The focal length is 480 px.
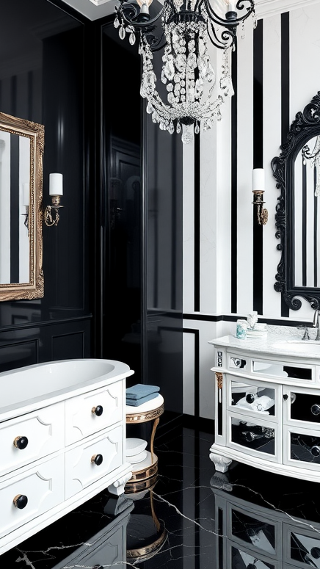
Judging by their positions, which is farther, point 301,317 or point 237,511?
point 301,317

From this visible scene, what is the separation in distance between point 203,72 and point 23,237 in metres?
1.65

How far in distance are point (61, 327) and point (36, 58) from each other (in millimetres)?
1805

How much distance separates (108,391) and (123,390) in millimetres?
138

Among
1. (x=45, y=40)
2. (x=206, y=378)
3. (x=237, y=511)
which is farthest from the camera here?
(x=206, y=378)

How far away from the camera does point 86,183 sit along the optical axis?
3.59 m

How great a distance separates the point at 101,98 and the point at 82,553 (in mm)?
2917

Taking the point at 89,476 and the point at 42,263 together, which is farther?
the point at 42,263

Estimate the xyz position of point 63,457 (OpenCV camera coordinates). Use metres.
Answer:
(-0.45, 0.81, 2.25)

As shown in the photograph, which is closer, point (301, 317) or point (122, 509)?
point (122, 509)

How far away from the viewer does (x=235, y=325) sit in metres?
3.68

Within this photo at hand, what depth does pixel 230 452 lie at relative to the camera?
117 inches

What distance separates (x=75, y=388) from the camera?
90.9 inches

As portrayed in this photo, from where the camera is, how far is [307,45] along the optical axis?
3.26 m

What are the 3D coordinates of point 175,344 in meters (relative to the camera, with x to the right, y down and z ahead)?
(0.12, 0.48, 3.84)

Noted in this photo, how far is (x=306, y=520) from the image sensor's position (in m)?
2.45

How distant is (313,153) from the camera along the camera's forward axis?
3.24 meters

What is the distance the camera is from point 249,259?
358 cm

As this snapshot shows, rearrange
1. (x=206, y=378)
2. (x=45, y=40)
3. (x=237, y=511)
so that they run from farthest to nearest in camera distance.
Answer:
(x=206, y=378)
(x=45, y=40)
(x=237, y=511)

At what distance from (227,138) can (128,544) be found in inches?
112

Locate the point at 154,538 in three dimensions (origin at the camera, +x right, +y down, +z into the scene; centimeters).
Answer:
(-2, 120, 228)

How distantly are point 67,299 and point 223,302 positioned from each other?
121 cm

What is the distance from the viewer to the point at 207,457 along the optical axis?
3270 mm
